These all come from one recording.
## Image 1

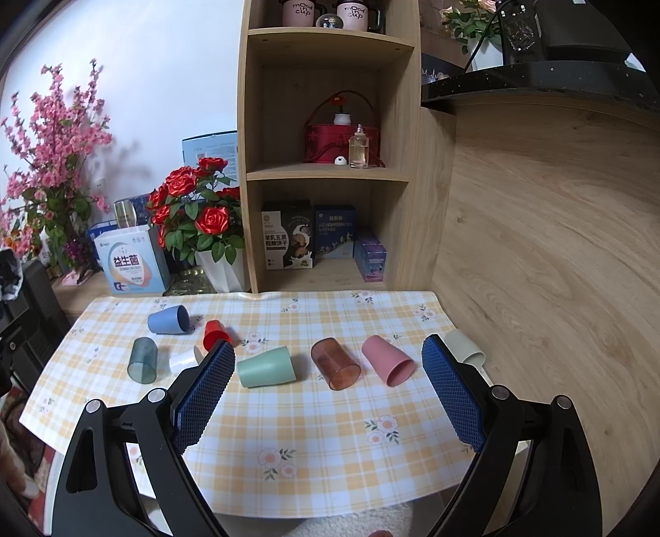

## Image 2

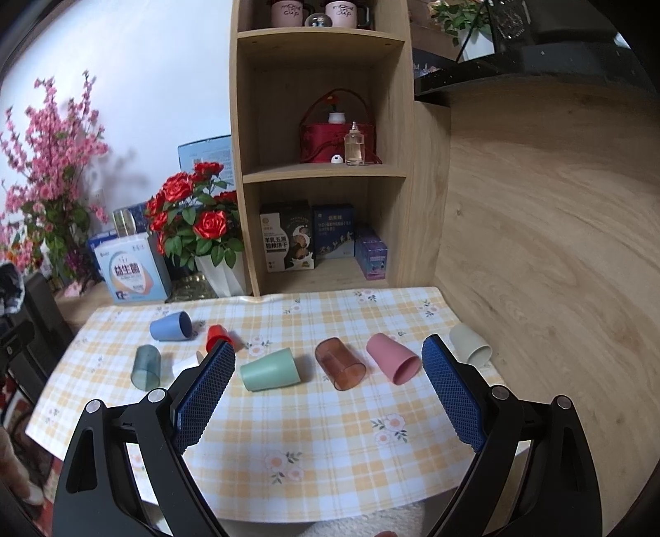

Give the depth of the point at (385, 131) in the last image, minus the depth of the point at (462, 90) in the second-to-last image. 13 in
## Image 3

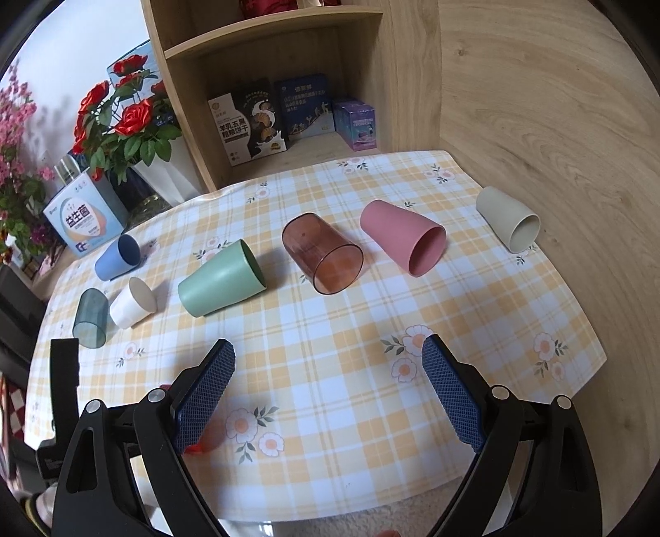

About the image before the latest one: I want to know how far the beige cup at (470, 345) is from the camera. 18 in
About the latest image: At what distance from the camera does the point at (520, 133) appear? 11 in
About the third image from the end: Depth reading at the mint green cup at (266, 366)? 18 in
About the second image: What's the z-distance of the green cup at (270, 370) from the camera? 17 in
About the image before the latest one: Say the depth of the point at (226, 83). 28 in
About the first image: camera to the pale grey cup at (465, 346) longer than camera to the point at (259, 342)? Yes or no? no
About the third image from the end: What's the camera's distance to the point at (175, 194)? 19 in
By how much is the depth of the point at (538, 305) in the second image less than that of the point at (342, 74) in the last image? 11 in
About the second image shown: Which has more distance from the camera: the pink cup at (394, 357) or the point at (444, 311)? the point at (444, 311)
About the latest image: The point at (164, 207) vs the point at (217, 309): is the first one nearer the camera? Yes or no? no
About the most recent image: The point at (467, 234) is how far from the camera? 14 in
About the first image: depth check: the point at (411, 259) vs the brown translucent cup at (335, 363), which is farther the point at (411, 259)
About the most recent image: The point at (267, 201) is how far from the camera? 19 in
